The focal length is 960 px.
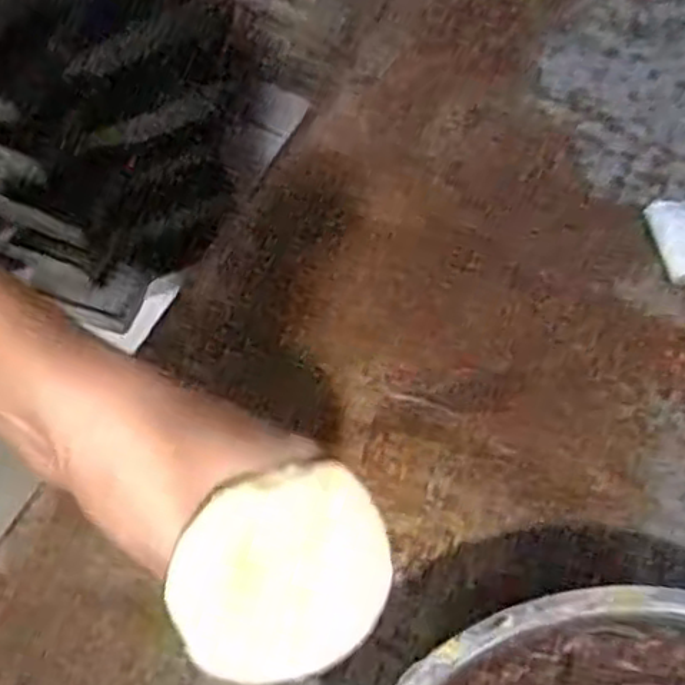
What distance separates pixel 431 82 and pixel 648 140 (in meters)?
0.188

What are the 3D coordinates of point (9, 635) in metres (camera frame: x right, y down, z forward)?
(-0.214, 0.188, 0.597)

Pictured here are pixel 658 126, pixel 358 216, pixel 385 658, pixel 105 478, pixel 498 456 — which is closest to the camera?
pixel 105 478

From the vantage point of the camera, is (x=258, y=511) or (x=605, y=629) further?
(x=605, y=629)

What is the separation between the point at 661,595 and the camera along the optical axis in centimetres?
51.4

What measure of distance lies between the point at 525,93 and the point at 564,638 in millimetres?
490

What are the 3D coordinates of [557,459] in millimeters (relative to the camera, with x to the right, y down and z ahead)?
(152, 83, 684)

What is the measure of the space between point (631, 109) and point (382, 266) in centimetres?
27.1

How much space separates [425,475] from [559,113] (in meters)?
0.348

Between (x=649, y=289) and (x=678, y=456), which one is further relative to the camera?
(x=649, y=289)

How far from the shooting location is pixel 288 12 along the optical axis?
1.492 meters

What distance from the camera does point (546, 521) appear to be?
664 millimetres

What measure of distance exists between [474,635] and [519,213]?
1.292 ft

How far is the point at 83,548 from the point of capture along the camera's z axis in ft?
2.055

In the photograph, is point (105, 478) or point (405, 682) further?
point (405, 682)

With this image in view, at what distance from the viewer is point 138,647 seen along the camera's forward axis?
599 millimetres

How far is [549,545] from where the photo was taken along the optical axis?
655 mm

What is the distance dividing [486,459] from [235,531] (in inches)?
15.54

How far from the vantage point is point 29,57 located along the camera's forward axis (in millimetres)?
1049

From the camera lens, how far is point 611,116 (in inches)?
32.88

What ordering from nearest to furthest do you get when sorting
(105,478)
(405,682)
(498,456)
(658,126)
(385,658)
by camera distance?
(105,478) < (405,682) < (385,658) < (498,456) < (658,126)

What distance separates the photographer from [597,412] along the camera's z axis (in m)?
0.705

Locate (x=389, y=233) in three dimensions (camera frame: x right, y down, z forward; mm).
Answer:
(36, -83, 748)
